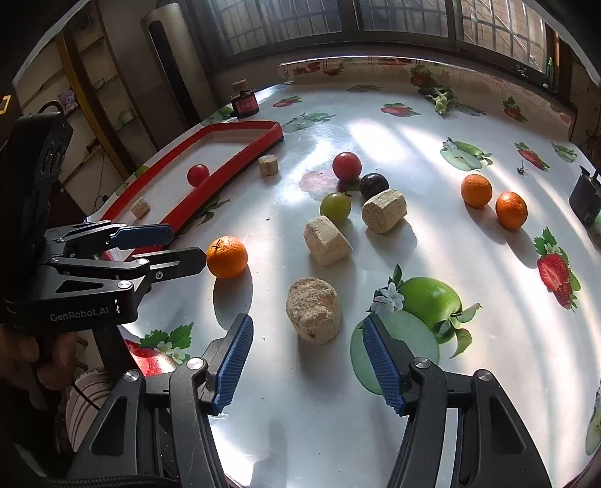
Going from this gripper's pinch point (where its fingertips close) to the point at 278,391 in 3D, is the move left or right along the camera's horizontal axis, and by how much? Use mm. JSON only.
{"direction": "left", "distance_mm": 19}

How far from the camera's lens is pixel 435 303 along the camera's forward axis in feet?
0.467

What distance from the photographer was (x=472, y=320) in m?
0.128

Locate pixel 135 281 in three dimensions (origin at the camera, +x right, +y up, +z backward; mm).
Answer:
(-87, -12, -94)

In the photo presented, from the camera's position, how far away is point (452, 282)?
0.148 meters

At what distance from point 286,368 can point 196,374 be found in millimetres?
79

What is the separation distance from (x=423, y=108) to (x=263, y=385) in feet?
1.649

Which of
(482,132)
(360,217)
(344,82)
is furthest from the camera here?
(344,82)

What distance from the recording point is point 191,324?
168mm

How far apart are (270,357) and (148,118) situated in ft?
7.370

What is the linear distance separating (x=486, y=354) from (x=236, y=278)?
202 mm

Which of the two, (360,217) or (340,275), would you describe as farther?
(360,217)

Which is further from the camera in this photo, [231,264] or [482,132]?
[482,132]

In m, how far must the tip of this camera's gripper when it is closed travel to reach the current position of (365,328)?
0.033

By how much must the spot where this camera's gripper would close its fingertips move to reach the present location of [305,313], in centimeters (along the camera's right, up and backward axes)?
(-0.2, 0.5, -0.1)

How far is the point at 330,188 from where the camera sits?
23.1cm

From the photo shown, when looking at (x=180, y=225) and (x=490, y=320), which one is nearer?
(x=490, y=320)

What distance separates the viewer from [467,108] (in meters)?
0.338

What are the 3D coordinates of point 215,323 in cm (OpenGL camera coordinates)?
(-7.1, -5.0, -16.6)

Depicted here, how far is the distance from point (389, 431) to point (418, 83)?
2.263 feet

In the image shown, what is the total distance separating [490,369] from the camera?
0.104 meters

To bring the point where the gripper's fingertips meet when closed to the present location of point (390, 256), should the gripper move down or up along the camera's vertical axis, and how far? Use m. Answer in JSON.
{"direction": "up", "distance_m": 0.038}

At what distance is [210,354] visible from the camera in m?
0.083

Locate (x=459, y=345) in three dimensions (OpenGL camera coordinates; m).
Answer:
(0.101, -0.058, -0.121)

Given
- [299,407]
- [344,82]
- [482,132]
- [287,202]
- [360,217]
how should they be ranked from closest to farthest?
[299,407] → [360,217] → [287,202] → [482,132] → [344,82]

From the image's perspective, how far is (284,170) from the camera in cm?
26.8

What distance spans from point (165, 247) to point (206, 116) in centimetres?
201.7
